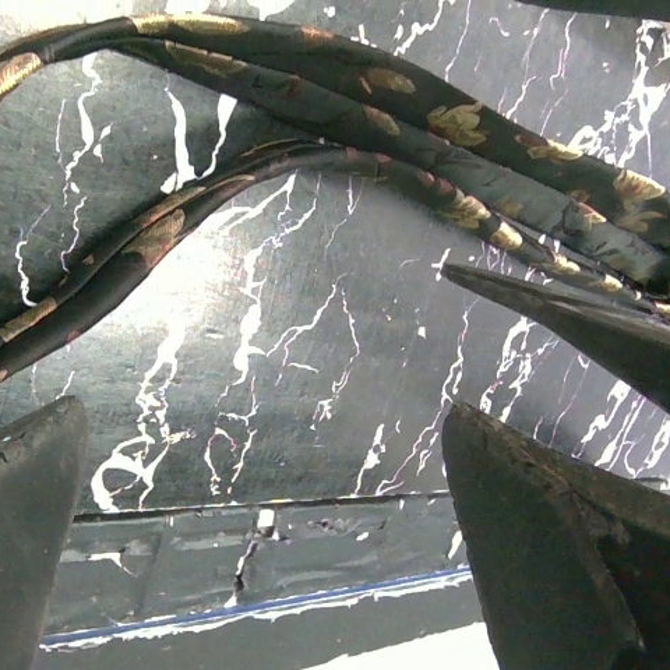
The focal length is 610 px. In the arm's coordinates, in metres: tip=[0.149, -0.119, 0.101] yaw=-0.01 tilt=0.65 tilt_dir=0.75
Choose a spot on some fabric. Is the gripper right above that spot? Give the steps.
Fabric: pixel (507, 184)
Going straight down, the gripper lands at: (145, 296)
Gap right in the picture ≈ 0.161 m
Gap up in the picture ≈ 0.029 m
Picture right, in the arm's axes = (cos(yaw), sin(yaw)) = (cos(-0.01), sin(-0.01)) = (1.000, -0.010)
Picture up, in the arm's axes = (-sin(yaw), cos(yaw)) = (0.010, 1.000)
Move = gap right × picture right + gap up × picture up = 0.161 × (1.000, -0.010) + 0.029 × (0.010, 1.000) = (0.161, 0.027) m
Target = tip + move = (0.149, -0.119) + (0.161, 0.027) = (0.310, -0.092) m
Length of the move = √(0.161² + 0.027²) = 0.163 m
Lined up (within 0.02 m)? 0.163 ≥ 0.02, so no
